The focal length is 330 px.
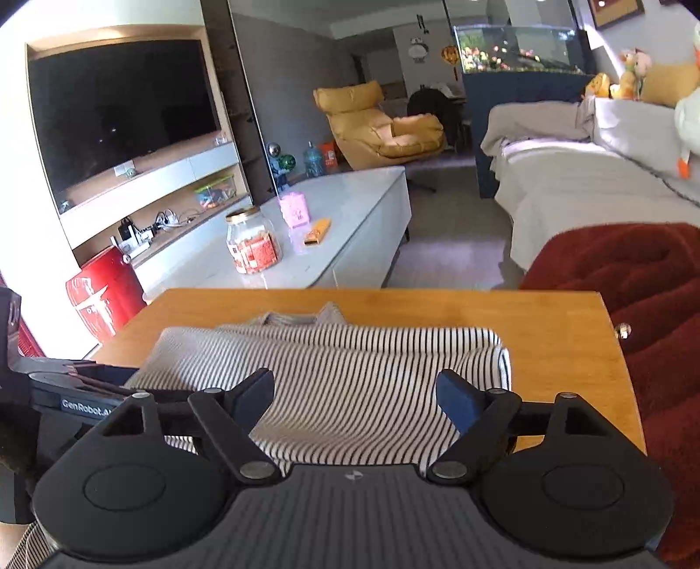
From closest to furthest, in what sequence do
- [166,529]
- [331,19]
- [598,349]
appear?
[166,529] → [598,349] → [331,19]

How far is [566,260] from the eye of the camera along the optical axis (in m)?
0.426

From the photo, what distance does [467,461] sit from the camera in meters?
0.060

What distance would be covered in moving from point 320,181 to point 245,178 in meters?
1.483

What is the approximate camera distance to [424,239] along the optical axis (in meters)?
1.663

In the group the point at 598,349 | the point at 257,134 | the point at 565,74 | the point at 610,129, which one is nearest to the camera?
the point at 598,349

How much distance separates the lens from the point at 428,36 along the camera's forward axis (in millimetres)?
4044

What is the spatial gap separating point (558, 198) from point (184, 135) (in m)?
2.509

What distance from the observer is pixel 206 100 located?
2162 millimetres

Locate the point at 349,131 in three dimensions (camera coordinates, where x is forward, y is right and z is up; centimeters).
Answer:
(219.1, -3.6, 122.7)

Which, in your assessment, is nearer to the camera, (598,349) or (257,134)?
(598,349)

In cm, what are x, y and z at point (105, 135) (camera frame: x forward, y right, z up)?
(145.4, -160.5, 104.8)

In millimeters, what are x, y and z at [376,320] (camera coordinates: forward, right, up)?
(288, 20, -19)

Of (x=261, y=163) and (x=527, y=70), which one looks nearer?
(x=527, y=70)

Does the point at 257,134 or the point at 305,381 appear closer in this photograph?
the point at 305,381

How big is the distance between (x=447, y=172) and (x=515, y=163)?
189.4cm

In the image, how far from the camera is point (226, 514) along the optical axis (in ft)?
0.149

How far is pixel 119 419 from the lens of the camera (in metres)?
0.066

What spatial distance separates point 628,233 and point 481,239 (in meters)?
1.271

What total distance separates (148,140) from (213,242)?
4.972 ft

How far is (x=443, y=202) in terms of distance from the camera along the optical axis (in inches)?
82.93

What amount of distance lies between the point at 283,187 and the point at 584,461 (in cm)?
347.9

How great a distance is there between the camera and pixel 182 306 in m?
0.407
